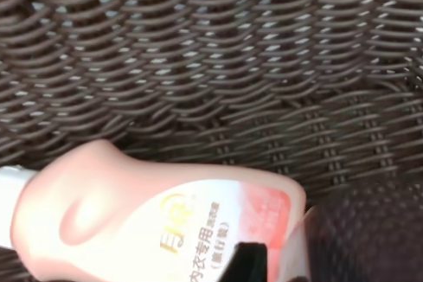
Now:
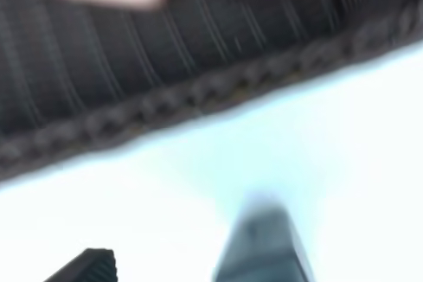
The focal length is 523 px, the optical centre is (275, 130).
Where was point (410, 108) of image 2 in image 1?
out of view
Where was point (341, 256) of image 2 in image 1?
out of view
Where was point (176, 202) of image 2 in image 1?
out of view
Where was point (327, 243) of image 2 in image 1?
out of view
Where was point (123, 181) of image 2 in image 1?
out of view
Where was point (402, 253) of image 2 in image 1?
out of view
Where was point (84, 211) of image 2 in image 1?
out of view
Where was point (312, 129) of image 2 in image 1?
out of view
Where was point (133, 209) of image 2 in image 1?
out of view
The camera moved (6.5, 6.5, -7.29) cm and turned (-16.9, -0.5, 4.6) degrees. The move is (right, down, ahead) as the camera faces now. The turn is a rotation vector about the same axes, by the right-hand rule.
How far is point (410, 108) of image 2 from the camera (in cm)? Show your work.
In image 1: out of view, so can't triangulate
Depth ≈ 28.0 cm
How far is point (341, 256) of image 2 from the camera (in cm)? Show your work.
In image 1: out of view, so can't triangulate
Depth ≈ 27.4 cm
